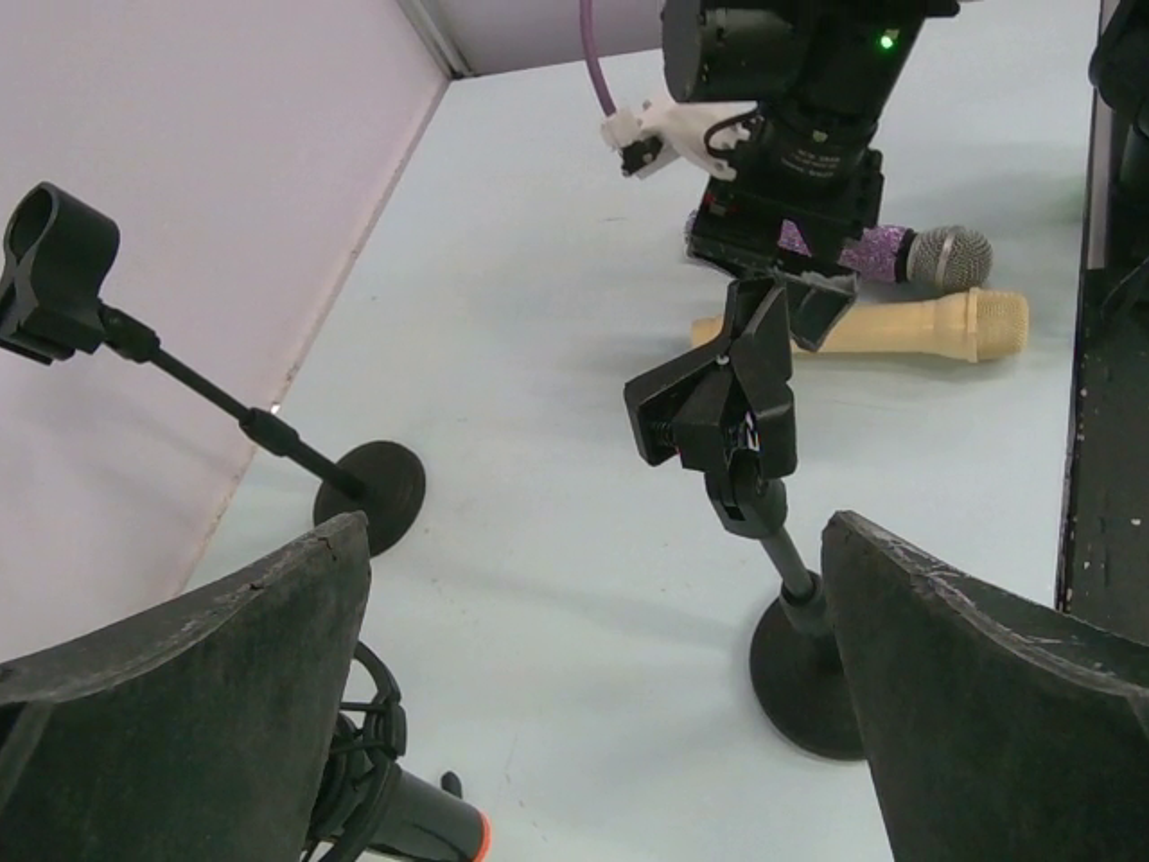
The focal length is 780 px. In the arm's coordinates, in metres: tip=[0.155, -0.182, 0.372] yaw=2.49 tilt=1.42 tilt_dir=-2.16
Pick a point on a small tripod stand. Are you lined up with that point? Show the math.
Small tripod stand: pixel (710, 404)
Spot straight below the gripper: (844, 768)
Offset right in the picture ≈ 0.012 m (as if seen from straight overhead; perspective puts the point's pixel left of the landing spot)
Offset up in the picture ≈ 0.060 m
Picture right, in the arm's axes = (cos(yaw), sin(yaw)) = (cos(2.49), sin(2.49)) = (-0.795, 0.606)
Picture up, in the arm's axes = (-sin(yaw), cos(yaw)) = (-0.606, -0.795)
Move = offset right * picture right + offset up * picture up = 0.012 * (-0.795, 0.606) + 0.060 * (-0.606, -0.795) = (-0.046, -0.040) m
Target = tip + move = (0.155, -0.182) + (-0.046, -0.040) = (0.109, -0.222) m
Distance to move = sqrt((-0.046)^2 + (-0.040)^2) = 0.061 m
Lined up (within 0.02 m)? 0.061 >= 0.02, so no
